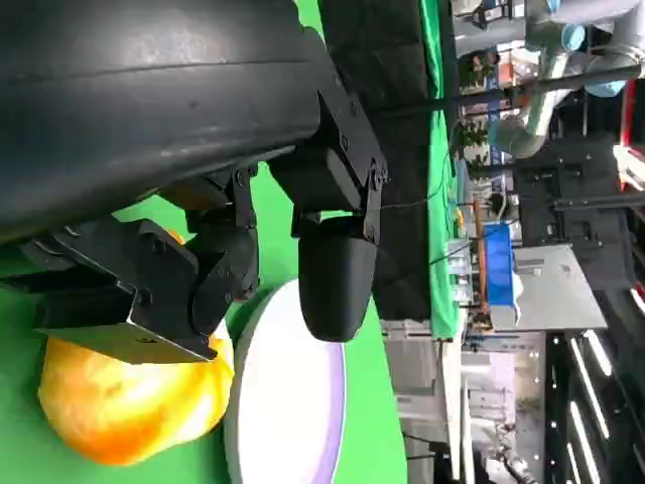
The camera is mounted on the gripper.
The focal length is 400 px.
More than 200 centimetres between the camera and point 519,197? Return JSON.

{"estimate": true}

Distance of point 602,461 from the lens? I need it in cm. Round it. Return JSON.

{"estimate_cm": 440}

In this picture, how far from the camera is point 376,48? I need it in cm. Round it. Return JSON.

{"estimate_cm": 86}

what depth is point 425,155 at
I need it in cm. Round it. Return JSON.

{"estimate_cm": 94}

Between point 620,413 and point 375,368, which is further from where the shot was taken? Return JSON.

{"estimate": "point 620,413"}

Estimate, in the real 3D scene, the distance from point 620,413 to point 425,155. I need it in cm. Round it. Return JSON.

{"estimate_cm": 520}

